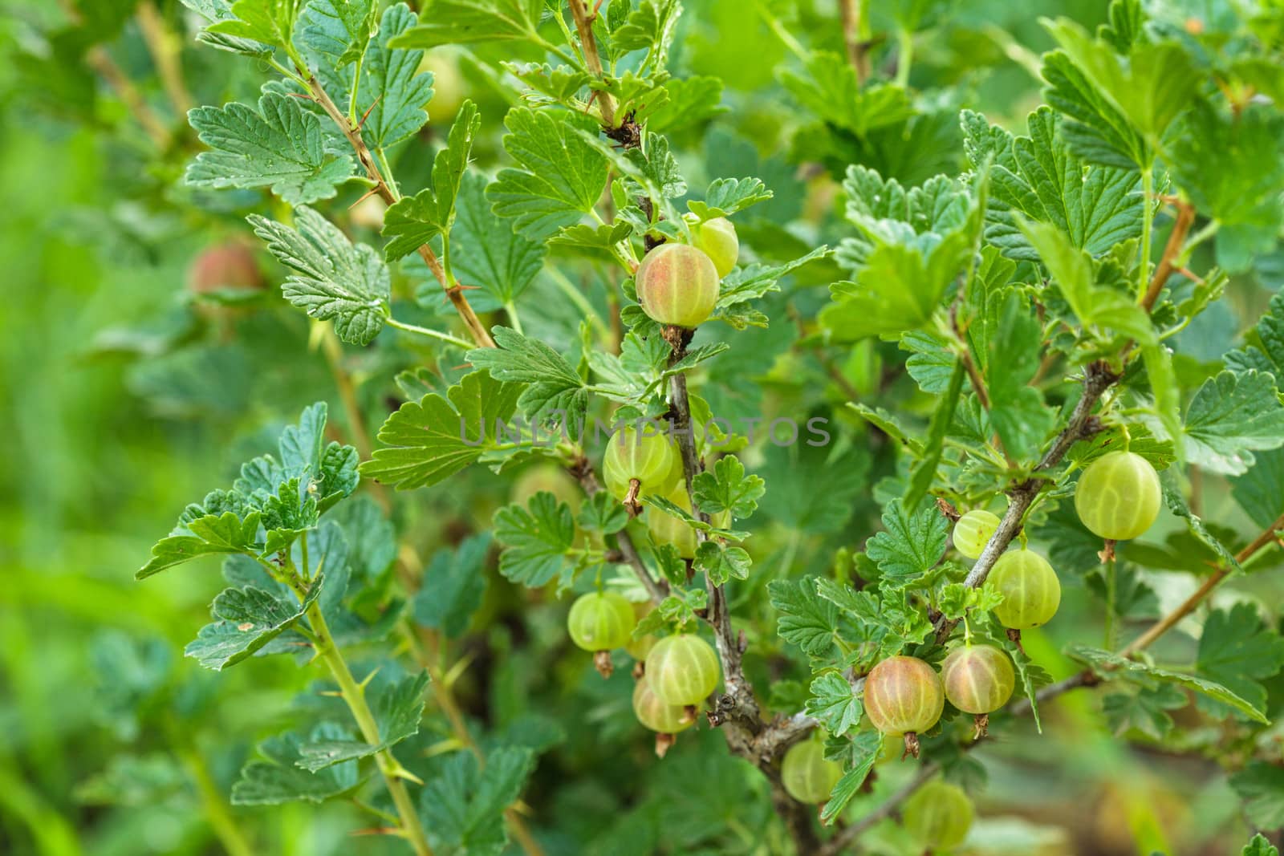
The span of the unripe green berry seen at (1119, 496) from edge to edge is 0.017 m.
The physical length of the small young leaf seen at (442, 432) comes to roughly 0.037 m.
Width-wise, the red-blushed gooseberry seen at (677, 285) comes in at 0.016 m.
